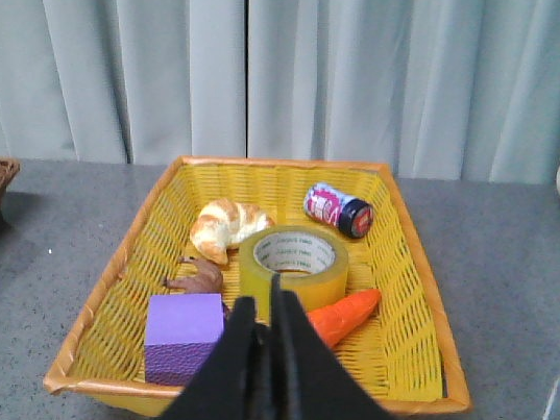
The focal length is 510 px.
Operator: Let me know the depth of the tape at x=295, y=266.
A. 2393 millimetres B. 1162 millimetres C. 564 millimetres
Robot: C
Operator: Of the two, the orange carrot at x=343, y=316 and the small jar at x=339, y=210, which one is farther back?
A. the small jar B. the orange carrot
Robot: A
Operator: Tell me how far into the scene the yellow basket at x=418, y=268 sits, measured from the camera.
A. 850 millimetres B. 482 millimetres
Robot: B
Operator: How far away from the viewer does the purple block at x=184, y=334 sit?
A. 812 millimetres B. 185 millimetres C. 1701 millimetres D. 388 millimetres
Robot: D
Operator: Distance of the brown toy at x=192, y=279 from the lens?
A. 502 millimetres B. 343 millimetres
Robot: A
Operator: Identify whichever of the croissant at x=225, y=226 and the spot at x=456, y=79 lies farther from the camera.
A. the spot at x=456, y=79 B. the croissant at x=225, y=226
Robot: A
Operator: Distance of the spot at x=292, y=354 from the lens?
A. 176 millimetres B. 86 millimetres
Robot: B
Operator: Please determine how far apart the purple block at x=184, y=334 and the brown toy at x=192, y=279 are.
A. 250 millimetres B. 117 millimetres
Robot: B
